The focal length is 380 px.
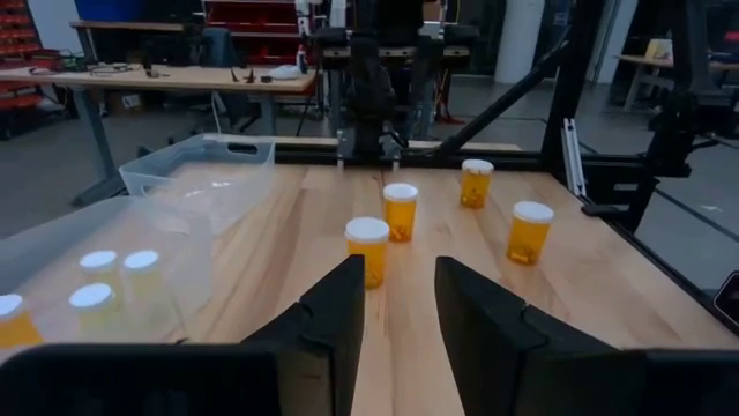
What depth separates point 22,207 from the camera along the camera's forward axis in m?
2.359

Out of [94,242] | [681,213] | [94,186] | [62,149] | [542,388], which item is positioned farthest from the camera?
[62,149]

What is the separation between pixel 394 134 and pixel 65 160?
11.811 ft

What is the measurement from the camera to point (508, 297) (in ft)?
0.255

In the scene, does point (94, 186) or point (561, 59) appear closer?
point (561, 59)

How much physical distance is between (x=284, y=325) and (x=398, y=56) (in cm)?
43.0

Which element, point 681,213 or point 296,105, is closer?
point 681,213

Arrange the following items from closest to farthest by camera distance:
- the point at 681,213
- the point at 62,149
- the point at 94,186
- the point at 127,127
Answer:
the point at 94,186 < the point at 681,213 < the point at 62,149 < the point at 127,127

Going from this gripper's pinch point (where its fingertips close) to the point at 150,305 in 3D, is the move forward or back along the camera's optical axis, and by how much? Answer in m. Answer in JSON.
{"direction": "forward", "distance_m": 0.224}

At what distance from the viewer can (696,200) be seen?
302.8 centimetres

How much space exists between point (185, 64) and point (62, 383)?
330.8 cm

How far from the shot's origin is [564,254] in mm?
476

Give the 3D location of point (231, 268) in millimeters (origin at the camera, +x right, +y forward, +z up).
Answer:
(-160, 423, -64)

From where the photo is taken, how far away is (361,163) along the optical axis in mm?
747

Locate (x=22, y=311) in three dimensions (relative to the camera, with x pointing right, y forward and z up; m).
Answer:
(-0.263, 0.279, -0.075)

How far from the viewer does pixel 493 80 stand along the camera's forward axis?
16.977 ft

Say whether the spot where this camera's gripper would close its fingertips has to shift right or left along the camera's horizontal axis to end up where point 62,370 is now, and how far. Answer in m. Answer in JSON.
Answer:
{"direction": "left", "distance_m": 0.040}

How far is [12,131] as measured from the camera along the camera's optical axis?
3838mm

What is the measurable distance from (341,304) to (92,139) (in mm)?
3494

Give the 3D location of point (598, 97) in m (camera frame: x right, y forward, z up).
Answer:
(3.079, 5.046, 1.556)

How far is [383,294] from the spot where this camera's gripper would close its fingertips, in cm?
29.2

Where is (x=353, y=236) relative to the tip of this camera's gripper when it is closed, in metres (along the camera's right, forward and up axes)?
(-0.029, 0.263, -0.005)

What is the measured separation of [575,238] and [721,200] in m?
3.608

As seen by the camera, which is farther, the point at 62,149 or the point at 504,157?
the point at 62,149

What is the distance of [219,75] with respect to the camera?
2.369m

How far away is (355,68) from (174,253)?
30.6cm

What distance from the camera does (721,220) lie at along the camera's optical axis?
2.716 m
